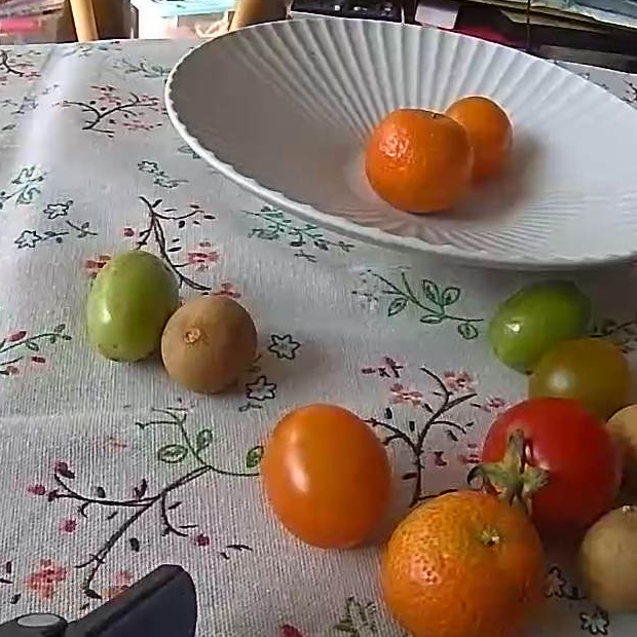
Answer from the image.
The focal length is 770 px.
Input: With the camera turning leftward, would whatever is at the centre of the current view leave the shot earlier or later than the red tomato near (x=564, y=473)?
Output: later
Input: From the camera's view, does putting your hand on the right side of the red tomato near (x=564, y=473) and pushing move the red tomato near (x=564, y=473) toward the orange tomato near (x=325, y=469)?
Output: yes
